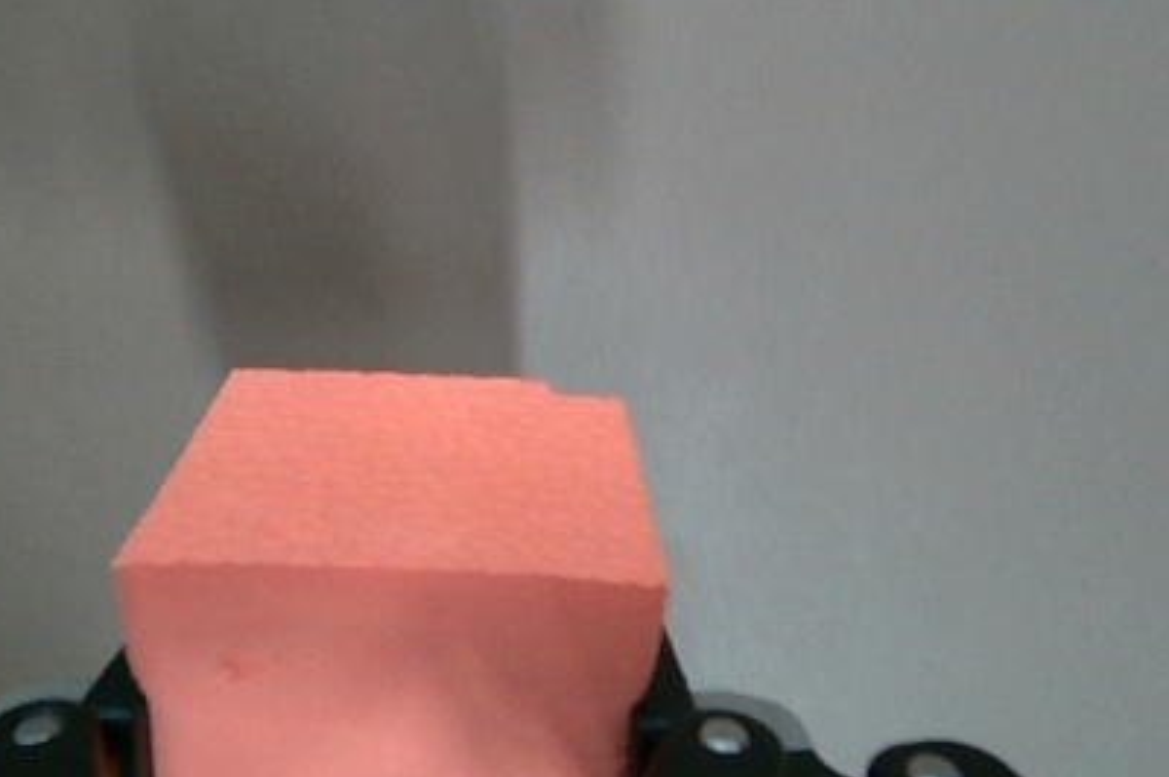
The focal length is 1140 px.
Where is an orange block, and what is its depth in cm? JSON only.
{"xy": [393, 579], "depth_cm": 11.6}
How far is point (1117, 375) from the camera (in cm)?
24.8
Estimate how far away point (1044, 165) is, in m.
0.238
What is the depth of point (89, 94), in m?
0.231
